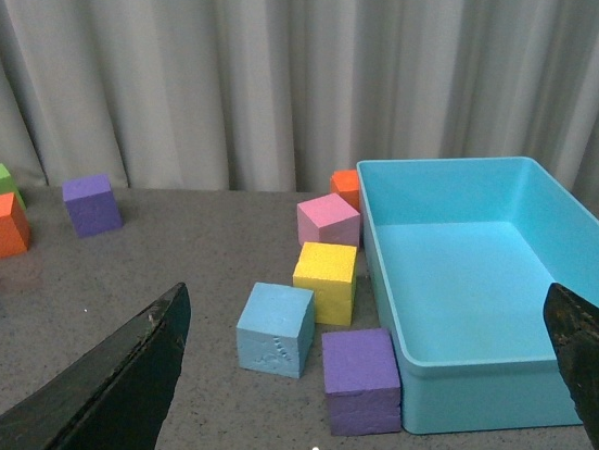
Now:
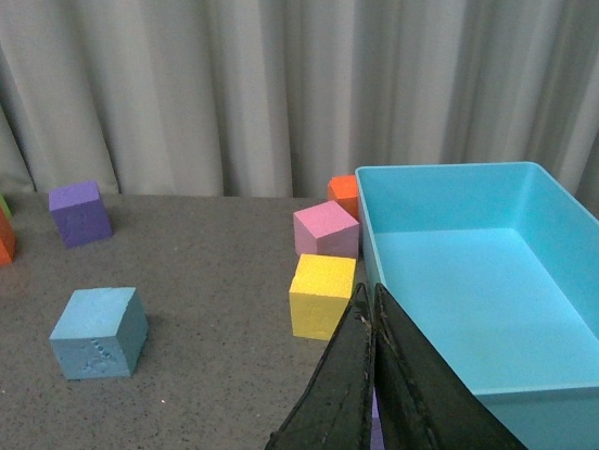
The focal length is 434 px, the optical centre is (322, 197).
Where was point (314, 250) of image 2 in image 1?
[316, 239]
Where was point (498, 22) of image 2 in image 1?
[495, 22]
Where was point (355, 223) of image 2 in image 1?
[356, 214]
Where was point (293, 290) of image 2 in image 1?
[297, 275]
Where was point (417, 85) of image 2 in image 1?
[417, 83]
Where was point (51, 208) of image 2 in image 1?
[64, 199]
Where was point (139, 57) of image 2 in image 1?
[150, 55]
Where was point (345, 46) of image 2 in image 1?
[347, 45]
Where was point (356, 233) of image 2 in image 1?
[357, 223]
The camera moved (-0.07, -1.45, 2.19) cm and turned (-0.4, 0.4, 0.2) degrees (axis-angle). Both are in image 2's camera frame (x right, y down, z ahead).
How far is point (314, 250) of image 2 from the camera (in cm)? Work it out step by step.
Match in image 1: (316, 239)
Lens distortion: small
Corrected for the turn = (316, 239) rotated by (0.4, -0.4, -0.2) degrees = (313, 236)
Shift in y = 236 - 250 = -14 px
Pixels from centre = 236 - 197 = 39 px
Depth = (focal length · move down - pixels from centre · move ahead) / shift = (434 · (-1.45) - 39 · 2.19) / (-14) = (-629.3 - 85.41) / (-14) = -714.71 / (-14) = 51.1 cm
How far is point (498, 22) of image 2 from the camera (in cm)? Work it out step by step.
Match in image 1: (495, 22)
Lens distortion: small
Corrected for the turn = (495, 22) rotated by (0.4, -0.4, -0.2) degrees = (491, 18)
Shift in x = 491 - 498 = -7 px, too small to triangulate
Estimated depth ≈ 60.2 cm
